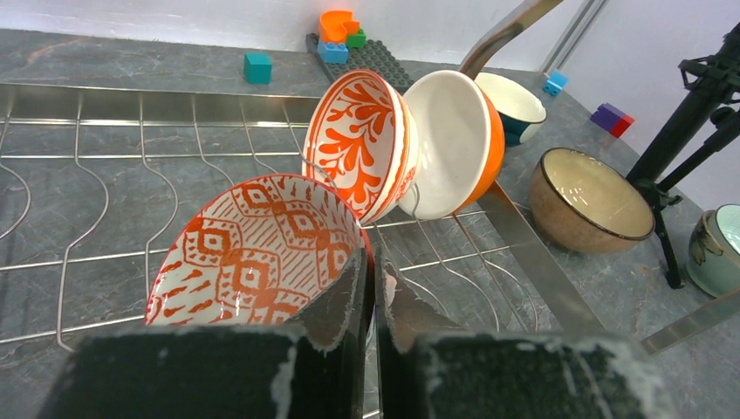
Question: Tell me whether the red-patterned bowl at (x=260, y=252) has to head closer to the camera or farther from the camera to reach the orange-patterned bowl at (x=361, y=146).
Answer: farther

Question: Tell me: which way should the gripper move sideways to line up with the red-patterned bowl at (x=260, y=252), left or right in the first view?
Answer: left

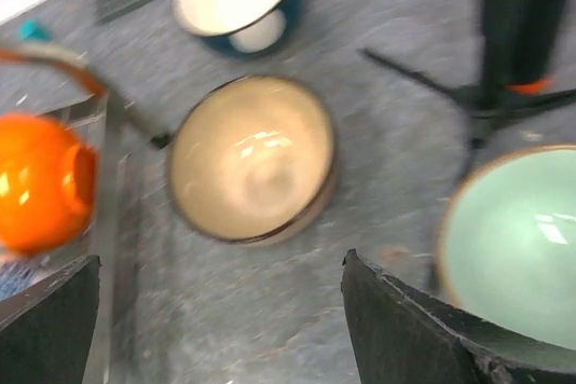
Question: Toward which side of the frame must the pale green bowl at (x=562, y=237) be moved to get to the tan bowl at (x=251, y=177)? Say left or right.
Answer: left

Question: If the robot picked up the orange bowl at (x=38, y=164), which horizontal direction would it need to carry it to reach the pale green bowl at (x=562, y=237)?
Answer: right

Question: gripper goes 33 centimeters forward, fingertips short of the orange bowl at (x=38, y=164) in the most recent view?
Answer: no

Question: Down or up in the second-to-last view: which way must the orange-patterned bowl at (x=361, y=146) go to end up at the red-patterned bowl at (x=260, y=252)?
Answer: down

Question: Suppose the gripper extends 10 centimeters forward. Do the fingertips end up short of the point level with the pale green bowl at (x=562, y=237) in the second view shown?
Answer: no

